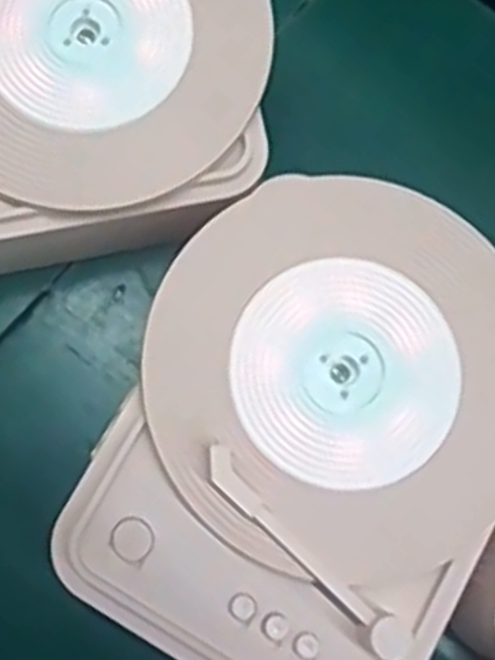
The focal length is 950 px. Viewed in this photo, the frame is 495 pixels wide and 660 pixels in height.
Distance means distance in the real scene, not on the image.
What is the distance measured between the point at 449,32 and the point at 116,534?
0.692ft

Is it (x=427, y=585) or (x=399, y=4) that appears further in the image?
(x=399, y=4)

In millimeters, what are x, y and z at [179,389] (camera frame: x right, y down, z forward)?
(-18, 15, 244)

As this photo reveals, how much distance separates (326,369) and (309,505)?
45 millimetres

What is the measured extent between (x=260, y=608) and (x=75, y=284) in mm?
111

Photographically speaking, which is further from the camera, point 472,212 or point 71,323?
point 472,212

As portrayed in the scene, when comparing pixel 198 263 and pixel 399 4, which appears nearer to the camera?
pixel 198 263

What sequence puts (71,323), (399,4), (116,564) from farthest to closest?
(399,4) > (71,323) > (116,564)

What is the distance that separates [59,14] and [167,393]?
0.108 meters

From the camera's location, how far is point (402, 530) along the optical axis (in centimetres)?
26.8

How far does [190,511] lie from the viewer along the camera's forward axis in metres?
0.243

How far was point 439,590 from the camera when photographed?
0.247m

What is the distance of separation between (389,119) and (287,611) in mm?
187

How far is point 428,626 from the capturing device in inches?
9.64

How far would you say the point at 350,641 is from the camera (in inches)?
9.51

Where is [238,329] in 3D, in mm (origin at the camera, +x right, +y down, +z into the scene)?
(-2, 0, 245)

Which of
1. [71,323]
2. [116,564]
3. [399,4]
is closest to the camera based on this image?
[116,564]

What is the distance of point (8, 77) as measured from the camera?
0.247m

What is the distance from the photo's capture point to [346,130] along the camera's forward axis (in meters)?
0.350

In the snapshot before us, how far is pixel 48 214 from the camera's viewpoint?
0.249m

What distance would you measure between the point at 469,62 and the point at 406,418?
15.6 centimetres

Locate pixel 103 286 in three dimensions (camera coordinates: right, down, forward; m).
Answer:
(-0.045, -0.013, 0.290)

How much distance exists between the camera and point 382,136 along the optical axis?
0.352 m
